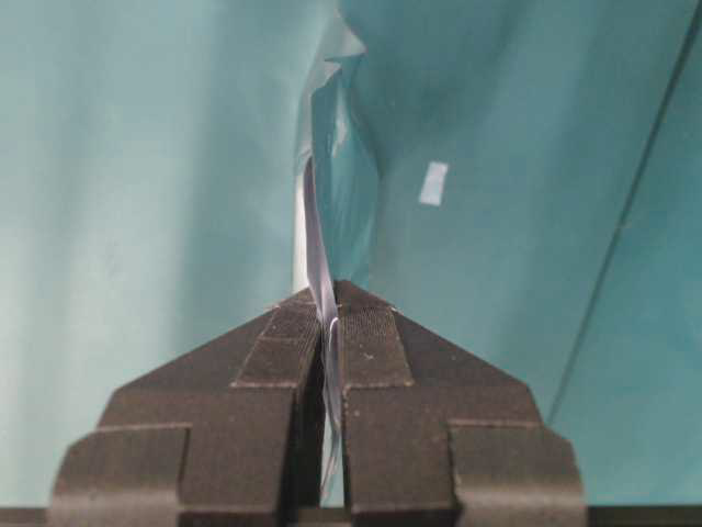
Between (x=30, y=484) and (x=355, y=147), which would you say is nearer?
(x=355, y=147)

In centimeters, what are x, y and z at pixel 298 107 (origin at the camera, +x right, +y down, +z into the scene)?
(-1.9, -6.8, 29.1)

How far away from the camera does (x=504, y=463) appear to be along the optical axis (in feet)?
0.254

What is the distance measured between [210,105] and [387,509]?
0.239 m

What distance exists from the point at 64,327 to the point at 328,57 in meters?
0.169

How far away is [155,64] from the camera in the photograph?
11.04 inches

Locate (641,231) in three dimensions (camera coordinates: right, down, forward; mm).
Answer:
(135, -20, 326)

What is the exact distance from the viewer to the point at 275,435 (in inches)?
3.31

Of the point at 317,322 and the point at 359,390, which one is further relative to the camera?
the point at 317,322

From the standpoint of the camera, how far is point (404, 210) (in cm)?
31.3

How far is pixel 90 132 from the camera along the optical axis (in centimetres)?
29.0

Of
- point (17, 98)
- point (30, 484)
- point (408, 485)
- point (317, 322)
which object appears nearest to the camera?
point (408, 485)

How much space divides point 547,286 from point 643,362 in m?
0.069

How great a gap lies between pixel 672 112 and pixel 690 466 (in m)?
0.196

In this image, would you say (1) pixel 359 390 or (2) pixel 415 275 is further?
(2) pixel 415 275

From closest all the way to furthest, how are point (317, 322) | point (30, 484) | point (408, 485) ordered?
point (408, 485)
point (317, 322)
point (30, 484)

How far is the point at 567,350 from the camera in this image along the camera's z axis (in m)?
0.349

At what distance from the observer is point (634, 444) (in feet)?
1.231

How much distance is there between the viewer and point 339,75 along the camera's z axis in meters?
0.284

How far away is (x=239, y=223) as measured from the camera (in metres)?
0.310

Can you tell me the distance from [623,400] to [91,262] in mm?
267

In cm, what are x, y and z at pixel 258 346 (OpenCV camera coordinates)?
(-1.3, 1.1, 10.8)

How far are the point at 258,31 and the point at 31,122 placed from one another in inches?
3.88
